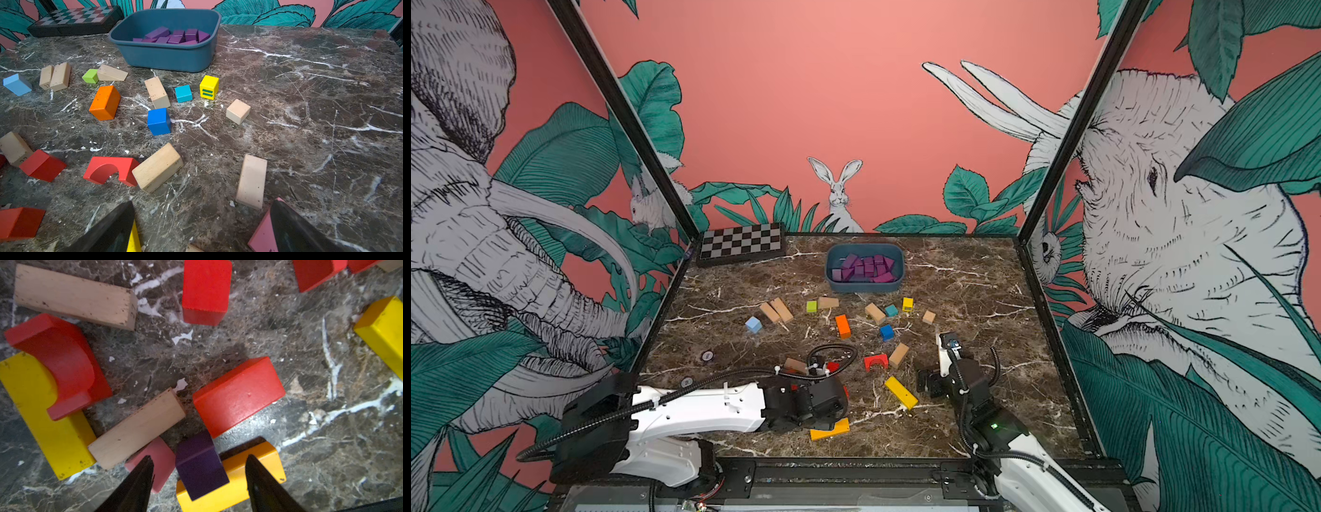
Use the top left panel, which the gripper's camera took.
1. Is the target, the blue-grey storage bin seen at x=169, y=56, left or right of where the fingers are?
Left
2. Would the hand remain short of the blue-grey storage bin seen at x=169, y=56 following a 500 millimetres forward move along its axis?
No
